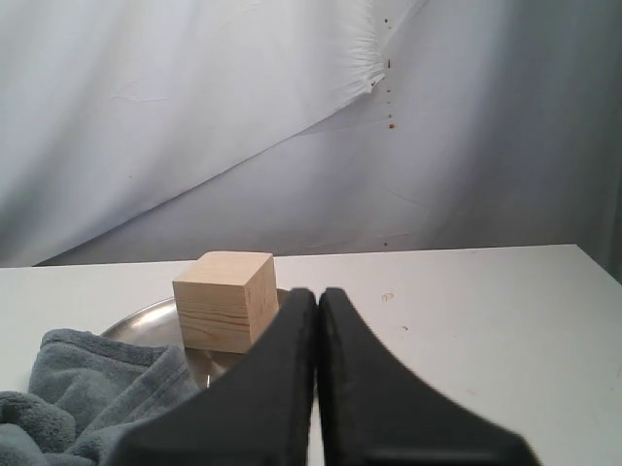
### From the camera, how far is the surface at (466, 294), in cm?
around 58.9 centimeters

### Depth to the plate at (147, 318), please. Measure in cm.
around 56.9 centimeters

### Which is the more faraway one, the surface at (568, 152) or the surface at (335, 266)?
the surface at (568, 152)

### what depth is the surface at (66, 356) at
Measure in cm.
around 45.9 centimeters

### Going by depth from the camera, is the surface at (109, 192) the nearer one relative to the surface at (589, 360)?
no

